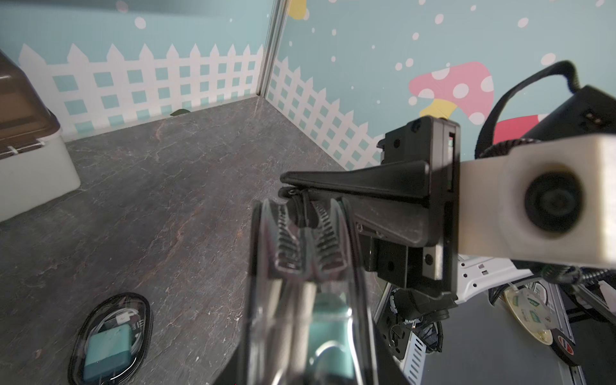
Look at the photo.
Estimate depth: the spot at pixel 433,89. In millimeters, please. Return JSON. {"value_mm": 556}
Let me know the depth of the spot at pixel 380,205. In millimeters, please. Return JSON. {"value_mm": 113}
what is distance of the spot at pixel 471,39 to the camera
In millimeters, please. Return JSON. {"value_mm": 478}
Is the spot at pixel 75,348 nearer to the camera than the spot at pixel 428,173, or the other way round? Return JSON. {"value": "spot at pixel 428,173"}
